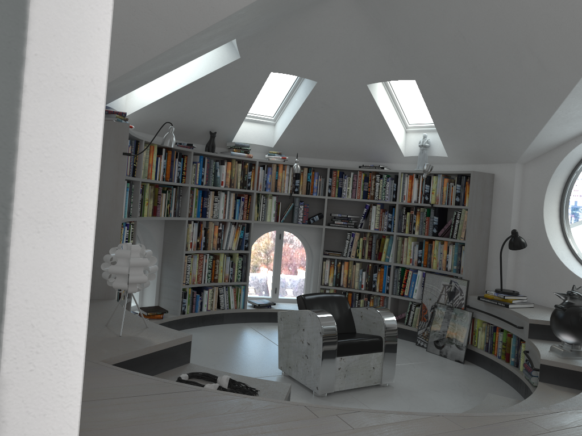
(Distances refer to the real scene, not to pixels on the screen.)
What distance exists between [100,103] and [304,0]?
3.21 metres

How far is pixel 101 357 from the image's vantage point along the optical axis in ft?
8.28

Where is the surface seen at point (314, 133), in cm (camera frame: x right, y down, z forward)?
(30, -88, 638)

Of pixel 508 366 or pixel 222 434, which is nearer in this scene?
pixel 222 434

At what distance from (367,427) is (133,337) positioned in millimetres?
1533

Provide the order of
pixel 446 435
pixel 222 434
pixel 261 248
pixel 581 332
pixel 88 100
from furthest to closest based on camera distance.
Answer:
1. pixel 261 248
2. pixel 581 332
3. pixel 446 435
4. pixel 222 434
5. pixel 88 100

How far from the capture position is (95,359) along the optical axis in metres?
2.48

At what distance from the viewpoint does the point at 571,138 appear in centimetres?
500

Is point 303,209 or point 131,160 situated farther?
point 303,209

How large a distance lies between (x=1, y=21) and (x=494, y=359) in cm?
516

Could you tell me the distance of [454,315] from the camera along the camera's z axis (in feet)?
18.0

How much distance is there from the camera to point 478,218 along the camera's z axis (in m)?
5.60

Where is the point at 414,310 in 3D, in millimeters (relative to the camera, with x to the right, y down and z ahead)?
(1482, 1289, 6041)

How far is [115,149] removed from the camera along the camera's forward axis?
3.85 metres

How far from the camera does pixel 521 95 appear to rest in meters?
4.52

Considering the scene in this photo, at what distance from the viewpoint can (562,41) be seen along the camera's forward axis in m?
3.77

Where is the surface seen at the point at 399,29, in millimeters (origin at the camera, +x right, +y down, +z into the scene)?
(1020, -1623, 4720)

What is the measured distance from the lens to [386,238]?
636 cm

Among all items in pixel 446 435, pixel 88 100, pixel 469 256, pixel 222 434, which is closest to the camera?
pixel 88 100

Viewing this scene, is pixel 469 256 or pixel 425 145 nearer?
pixel 469 256

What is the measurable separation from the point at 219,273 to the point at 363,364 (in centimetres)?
243

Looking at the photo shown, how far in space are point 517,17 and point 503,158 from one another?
2.01 m

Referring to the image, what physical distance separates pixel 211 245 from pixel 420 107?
50.9 feet
